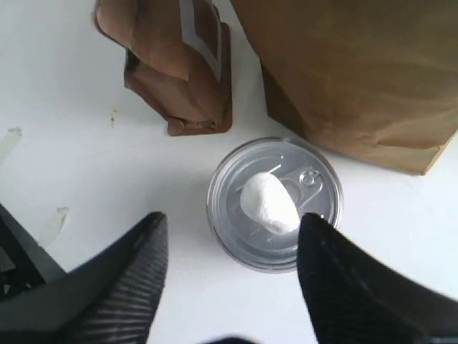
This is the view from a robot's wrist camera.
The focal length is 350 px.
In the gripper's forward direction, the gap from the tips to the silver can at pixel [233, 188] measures 8 centimetres.
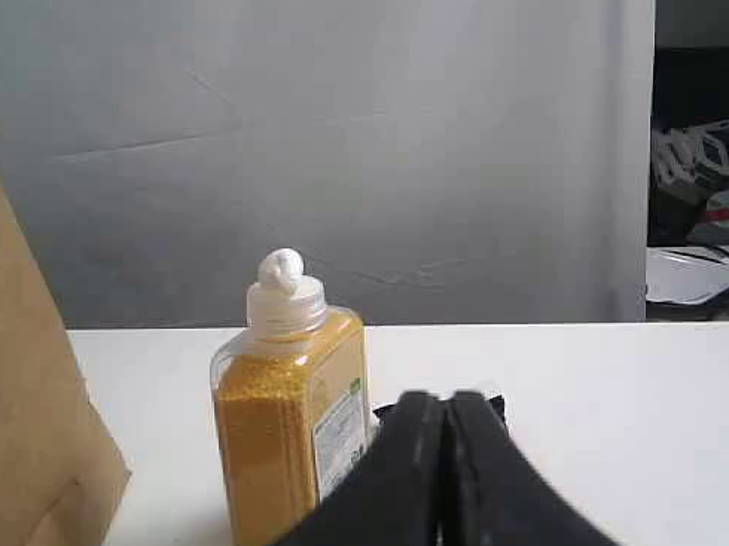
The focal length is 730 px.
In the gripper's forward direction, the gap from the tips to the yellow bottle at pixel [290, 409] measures 22 centimetres.
